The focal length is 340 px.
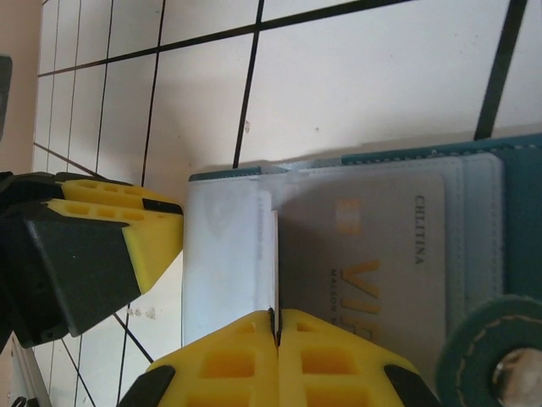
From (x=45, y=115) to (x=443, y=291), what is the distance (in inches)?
21.12

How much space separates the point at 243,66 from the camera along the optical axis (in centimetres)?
15.6

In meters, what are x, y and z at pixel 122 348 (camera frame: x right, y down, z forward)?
(-0.114, 0.108, 0.254)

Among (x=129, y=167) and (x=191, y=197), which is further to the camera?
(x=129, y=167)

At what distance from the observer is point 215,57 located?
172 mm

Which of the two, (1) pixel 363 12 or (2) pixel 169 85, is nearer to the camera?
(1) pixel 363 12

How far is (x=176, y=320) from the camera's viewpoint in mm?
196

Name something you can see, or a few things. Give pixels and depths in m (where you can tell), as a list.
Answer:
- silvery lettered card [363,254]: 0.108 m
- thin card [273,254]

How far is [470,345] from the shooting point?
0.277ft

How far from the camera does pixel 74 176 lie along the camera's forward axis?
18.5 cm

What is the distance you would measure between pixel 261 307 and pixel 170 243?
0.206 ft

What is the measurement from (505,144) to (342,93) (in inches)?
2.14

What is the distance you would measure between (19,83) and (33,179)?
50.0cm

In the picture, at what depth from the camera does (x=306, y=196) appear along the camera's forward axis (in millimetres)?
124

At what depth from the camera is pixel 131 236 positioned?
147 mm

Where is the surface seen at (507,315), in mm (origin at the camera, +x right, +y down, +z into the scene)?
(57, 26, 79)

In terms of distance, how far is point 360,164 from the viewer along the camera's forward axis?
109 mm

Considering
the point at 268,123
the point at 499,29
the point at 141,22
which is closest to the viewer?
the point at 499,29
